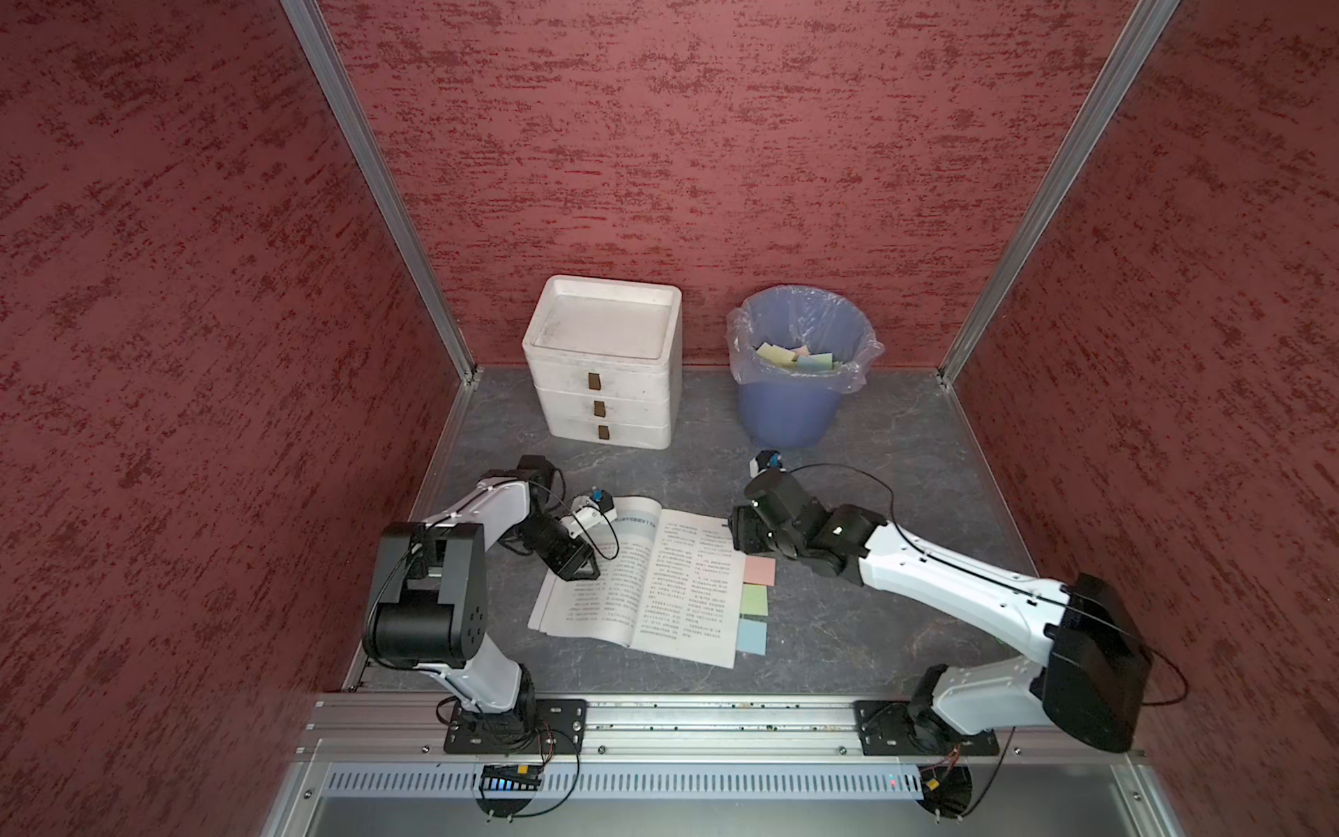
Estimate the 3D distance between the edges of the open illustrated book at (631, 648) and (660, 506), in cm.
25.4
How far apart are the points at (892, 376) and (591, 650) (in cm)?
90.6
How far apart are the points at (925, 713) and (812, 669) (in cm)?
19.2
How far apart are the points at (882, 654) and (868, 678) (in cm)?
4.8
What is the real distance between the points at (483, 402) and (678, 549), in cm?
57.7
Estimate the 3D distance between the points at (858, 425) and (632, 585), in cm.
61.0
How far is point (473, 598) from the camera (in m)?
0.48
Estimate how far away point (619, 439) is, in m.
1.07
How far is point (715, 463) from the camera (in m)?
1.05
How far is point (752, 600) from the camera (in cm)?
88.4
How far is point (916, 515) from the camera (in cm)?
99.0
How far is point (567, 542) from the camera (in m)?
0.81
